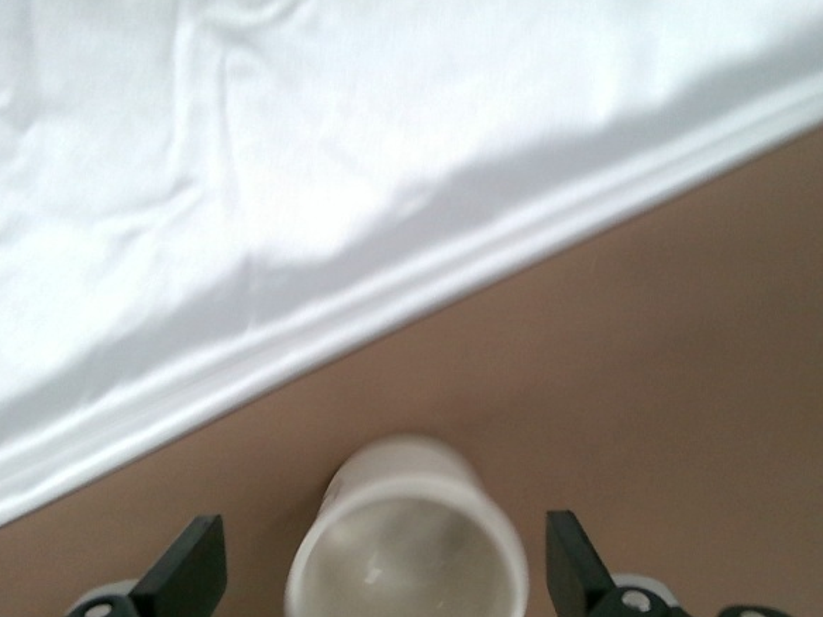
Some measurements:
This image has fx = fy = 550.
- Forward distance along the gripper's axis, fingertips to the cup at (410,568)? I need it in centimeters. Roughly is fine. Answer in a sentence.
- To be level with the cup at (410,568), the gripper must still advance 13 centimeters.
